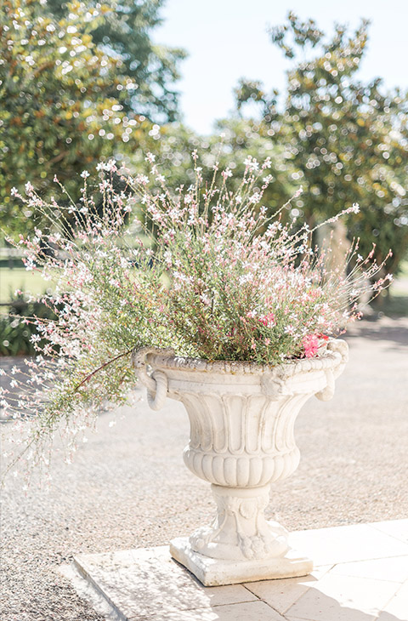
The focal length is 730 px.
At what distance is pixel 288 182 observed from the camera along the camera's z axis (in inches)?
519

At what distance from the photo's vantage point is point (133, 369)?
327 centimetres

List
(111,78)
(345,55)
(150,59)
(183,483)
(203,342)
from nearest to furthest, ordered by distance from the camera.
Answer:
(203,342) → (183,483) → (111,78) → (345,55) → (150,59)

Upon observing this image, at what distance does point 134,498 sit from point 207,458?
155cm

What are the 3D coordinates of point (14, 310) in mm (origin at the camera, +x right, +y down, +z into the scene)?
(-2670, -6, 10312)

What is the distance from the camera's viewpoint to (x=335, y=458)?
5582mm

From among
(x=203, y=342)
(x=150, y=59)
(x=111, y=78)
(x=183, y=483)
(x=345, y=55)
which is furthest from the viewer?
(x=150, y=59)

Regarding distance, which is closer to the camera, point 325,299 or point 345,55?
point 325,299

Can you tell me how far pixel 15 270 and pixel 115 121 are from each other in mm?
2432

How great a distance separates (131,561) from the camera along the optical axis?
136 inches

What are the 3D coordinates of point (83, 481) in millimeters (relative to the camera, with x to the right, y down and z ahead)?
(-809, 1152, 4910)

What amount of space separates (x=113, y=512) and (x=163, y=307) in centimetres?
173

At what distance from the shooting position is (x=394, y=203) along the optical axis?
674 inches

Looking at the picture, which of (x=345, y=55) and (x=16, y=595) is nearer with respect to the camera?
(x=16, y=595)

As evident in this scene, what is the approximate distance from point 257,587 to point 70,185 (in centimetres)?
718

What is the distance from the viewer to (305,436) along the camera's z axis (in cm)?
623

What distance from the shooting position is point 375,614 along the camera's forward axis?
285cm

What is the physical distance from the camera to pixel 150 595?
3086 millimetres

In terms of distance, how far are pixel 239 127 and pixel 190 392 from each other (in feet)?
38.0

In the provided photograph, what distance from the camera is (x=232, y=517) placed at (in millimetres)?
3268

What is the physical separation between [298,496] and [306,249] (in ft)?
6.45

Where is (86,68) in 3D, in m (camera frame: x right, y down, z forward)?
(-1.54, -3.16, 9.53)

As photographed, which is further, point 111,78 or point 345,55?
point 345,55
